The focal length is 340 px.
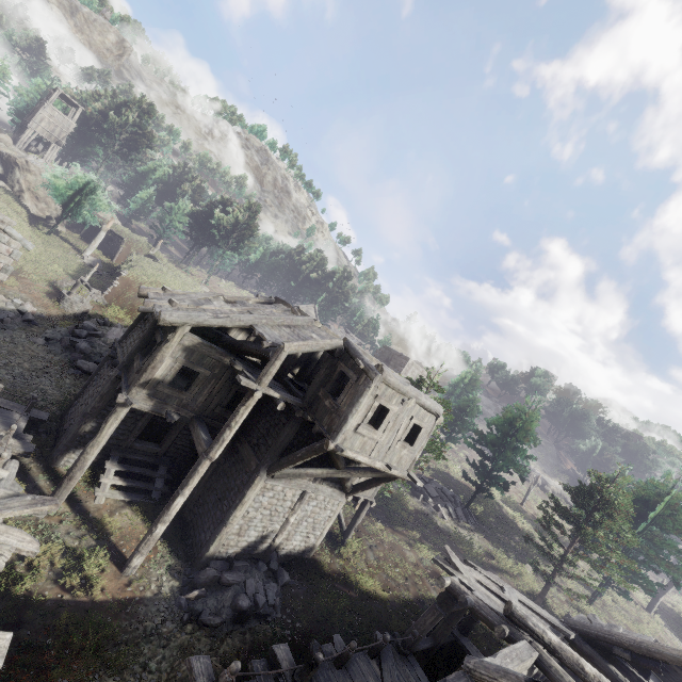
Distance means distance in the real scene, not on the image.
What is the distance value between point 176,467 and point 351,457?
9.40m

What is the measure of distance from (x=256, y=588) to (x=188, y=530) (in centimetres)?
378

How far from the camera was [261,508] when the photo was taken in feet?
43.6

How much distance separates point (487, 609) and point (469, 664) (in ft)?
15.0

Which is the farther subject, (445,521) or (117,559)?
(445,521)

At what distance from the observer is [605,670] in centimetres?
1109

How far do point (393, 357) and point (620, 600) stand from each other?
96.5 feet

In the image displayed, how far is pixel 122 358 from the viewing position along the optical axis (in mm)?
14094

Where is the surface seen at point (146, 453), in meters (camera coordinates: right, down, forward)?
(-8.66, 5.00, 15.18)

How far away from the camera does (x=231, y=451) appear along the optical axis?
47.7 ft

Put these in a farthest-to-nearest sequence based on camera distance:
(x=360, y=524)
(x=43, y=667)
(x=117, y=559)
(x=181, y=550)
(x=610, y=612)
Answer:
(x=610, y=612) > (x=360, y=524) > (x=181, y=550) > (x=117, y=559) > (x=43, y=667)

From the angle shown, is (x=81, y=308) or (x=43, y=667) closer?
(x=43, y=667)

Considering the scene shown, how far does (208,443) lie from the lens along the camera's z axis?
12.0m

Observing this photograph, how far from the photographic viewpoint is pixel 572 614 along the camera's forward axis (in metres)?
23.1

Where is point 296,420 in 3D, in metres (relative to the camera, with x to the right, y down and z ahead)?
(-1.67, 3.00, 12.88)

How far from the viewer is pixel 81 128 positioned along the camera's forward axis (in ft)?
176

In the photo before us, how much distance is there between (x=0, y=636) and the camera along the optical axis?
5672 mm

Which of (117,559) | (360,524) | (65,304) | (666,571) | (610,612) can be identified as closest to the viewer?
(117,559)

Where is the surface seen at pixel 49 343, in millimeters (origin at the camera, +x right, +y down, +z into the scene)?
(-16306, 149, 19078)

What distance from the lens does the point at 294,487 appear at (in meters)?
13.8

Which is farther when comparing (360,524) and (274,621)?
(360,524)

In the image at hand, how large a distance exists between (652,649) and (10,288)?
35.0 metres

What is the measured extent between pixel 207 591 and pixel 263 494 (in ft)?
11.2
